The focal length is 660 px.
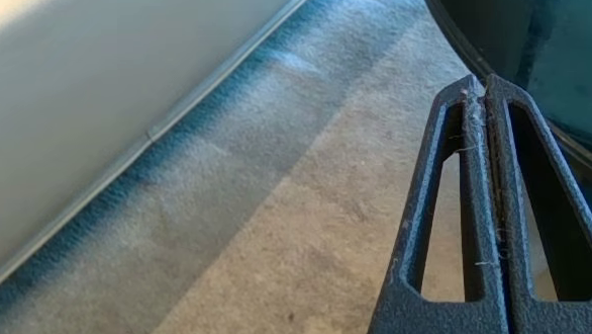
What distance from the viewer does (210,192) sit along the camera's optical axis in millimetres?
1044

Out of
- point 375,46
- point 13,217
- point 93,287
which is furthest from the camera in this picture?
point 375,46

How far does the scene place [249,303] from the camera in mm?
912

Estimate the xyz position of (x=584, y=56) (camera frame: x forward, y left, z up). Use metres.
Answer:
(0.533, -0.248, 0.095)

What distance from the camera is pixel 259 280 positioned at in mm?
931

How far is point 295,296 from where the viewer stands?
910mm

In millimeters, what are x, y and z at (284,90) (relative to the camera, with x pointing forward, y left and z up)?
(1166, 16, 131)

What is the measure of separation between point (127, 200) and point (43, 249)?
0.126 meters

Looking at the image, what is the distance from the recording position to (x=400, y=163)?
1.028m

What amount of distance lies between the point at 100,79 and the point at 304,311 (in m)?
0.382

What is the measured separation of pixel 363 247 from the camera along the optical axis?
3.107 feet

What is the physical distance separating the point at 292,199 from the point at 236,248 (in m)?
0.112

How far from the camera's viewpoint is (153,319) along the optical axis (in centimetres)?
91.2

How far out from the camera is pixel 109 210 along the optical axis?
40.87 inches

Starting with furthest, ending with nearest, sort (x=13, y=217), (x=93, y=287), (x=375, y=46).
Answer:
(x=375, y=46) > (x=93, y=287) > (x=13, y=217)

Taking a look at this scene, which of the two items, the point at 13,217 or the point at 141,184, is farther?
the point at 141,184

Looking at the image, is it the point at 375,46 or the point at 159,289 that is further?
the point at 375,46

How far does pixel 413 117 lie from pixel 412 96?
5.0 centimetres

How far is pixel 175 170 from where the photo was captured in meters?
1.079

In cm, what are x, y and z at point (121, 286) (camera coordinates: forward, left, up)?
(95.0, 22.6, -16.0)

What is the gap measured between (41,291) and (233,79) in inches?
18.22

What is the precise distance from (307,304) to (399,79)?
17.69 inches

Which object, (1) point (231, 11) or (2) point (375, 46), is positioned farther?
(2) point (375, 46)
